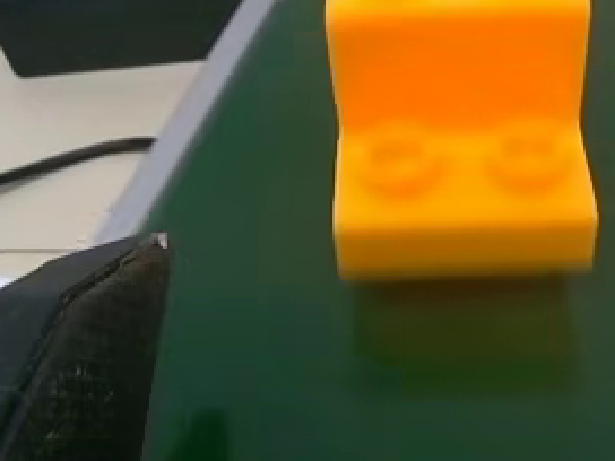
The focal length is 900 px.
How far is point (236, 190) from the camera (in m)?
0.143
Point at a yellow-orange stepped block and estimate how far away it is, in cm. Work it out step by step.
Location: (462, 84)
Edges: (330, 72), (587, 63)
Apparent span = √((587 − 330)² + (72 − 63)²) = 257 px
True span ≈ 3.4 cm
Distance = focal length × true span ÷ apparent span = 900 × 3.4 ÷ 257 = 11.9 cm
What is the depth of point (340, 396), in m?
0.112
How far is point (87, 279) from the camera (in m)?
0.080
